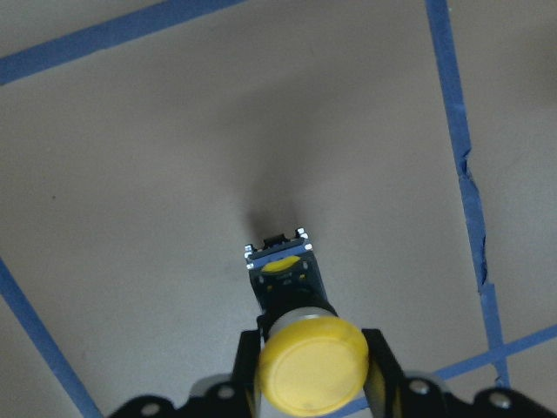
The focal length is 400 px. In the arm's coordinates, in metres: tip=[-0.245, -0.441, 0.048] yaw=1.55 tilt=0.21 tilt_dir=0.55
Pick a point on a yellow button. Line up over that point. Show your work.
Yellow button: pixel (312, 364)
Spot straight below the gripper: (310, 354)
Error right in the image ≈ -0.003 m
Error up in the image ≈ 0.012 m (measured in the arm's xy plane; from this camera angle, the point appears below the landing spot)
Image right, in the arm's axes = (cos(yaw), sin(yaw)) = (cos(1.55), sin(1.55)) = (0.021, 1.000)
Image up, in the arm's axes = (-sin(yaw), cos(yaw)) = (-1.000, 0.021)
Move = error right × image right + error up × image up = -0.003 × (0.021, 1.000) + 0.012 × (-1.000, 0.021) = (-0.012, -0.003) m
Goal = tip + move = (-0.245, -0.441) + (-0.012, -0.003) = (-0.257, -0.444) m
Length of the move = √((-0.012)² + (-0.003)²) = 0.012 m
Already lined up (within 0.02 m)? 0.012 < 0.02, so yes
